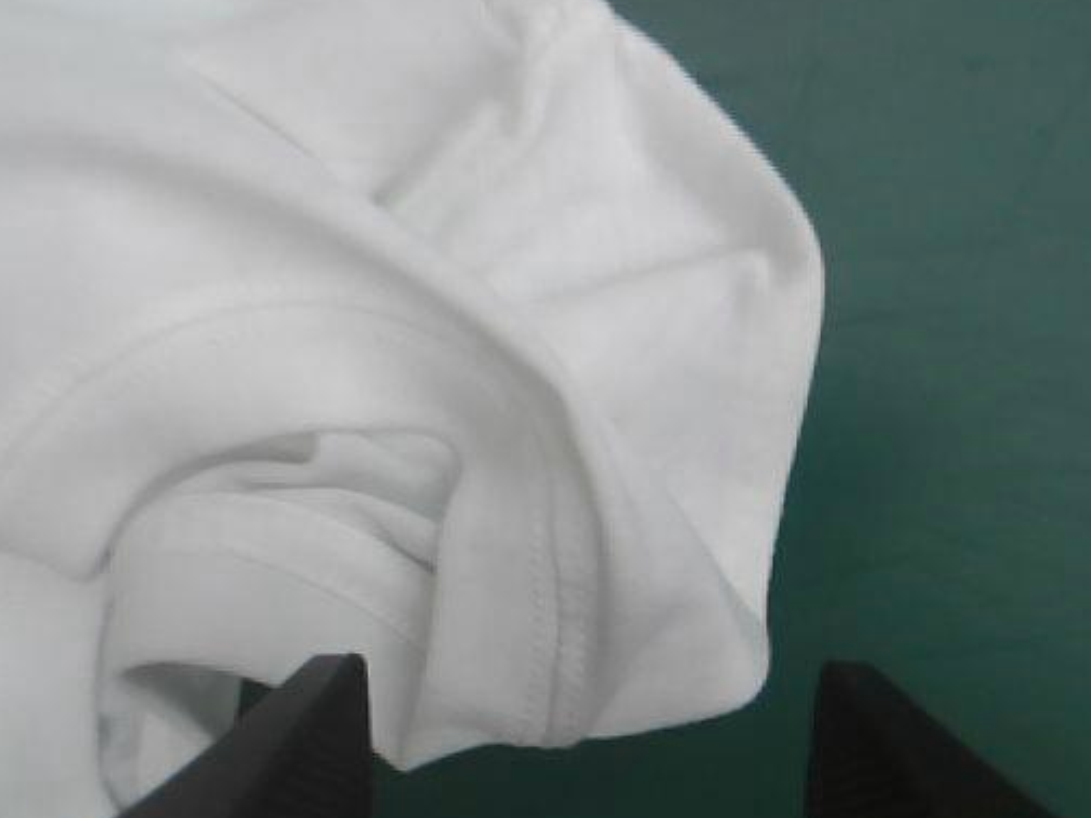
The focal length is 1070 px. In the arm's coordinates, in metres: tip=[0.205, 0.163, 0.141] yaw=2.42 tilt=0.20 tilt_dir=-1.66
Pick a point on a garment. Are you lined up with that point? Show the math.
Garment: pixel (343, 319)
Going straight down, the gripper lands at: (615, 626)
Error right in the image ~ -0.044 m
Error up in the image ~ 0.042 m
Image right, in the arm's axes = (cos(yaw), sin(yaw)) = (cos(2.42), sin(2.42)) = (-0.751, 0.661)
Image up, in the arm's axes = (-sin(yaw), cos(yaw)) = (-0.661, -0.751)
Move = error right * image right + error up * image up = -0.044 * (-0.751, 0.661) + 0.042 * (-0.661, -0.751) = (0.005, -0.061) m
Target = tip + move = (0.205, 0.163) + (0.005, -0.061) = (0.210, 0.102) m
Distance to move = sqrt(0.005**2 + (-0.061)**2) = 0.061 m
Lined up (within 0.02 m)? 0.061 >= 0.02, so no
